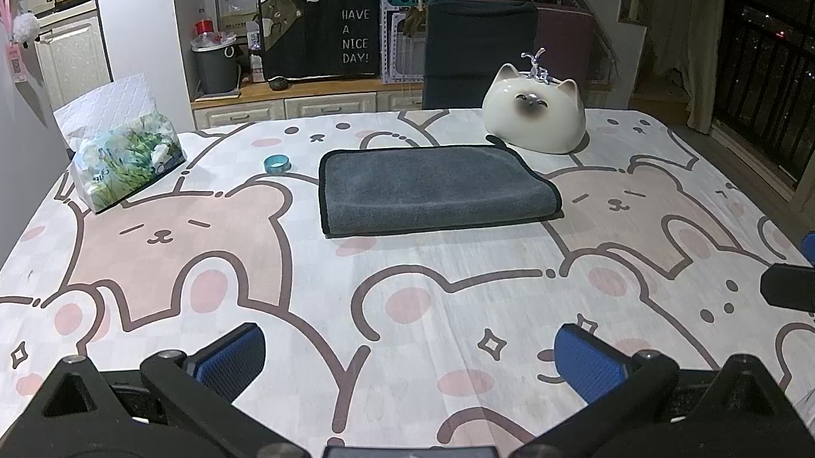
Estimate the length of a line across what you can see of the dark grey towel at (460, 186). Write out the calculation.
Real size: about 30.3 cm
Edge pixels: (319, 194), (550, 182)
Apparent size = sqrt((550 - 319)^2 + (194 - 182)^2) = 231 px
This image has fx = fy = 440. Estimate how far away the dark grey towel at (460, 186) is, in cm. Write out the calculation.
Distance from the camera = focal length * real size / apparent size = 440 * 30.3 / 231 = 57.7 cm
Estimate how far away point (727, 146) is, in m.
2.452
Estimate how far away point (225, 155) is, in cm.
66.0
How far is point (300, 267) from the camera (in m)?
0.471
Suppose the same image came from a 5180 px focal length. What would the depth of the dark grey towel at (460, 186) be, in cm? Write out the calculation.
Distance from the camera = focal length * real size / apparent size = 5180 * 30.3 / 231 = 679.5 cm
